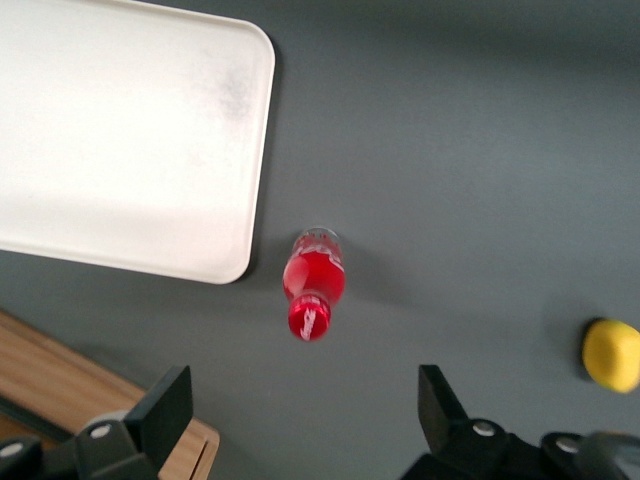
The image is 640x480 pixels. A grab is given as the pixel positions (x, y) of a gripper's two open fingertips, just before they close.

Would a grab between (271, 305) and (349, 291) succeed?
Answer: Yes

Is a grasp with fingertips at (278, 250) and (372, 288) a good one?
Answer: No

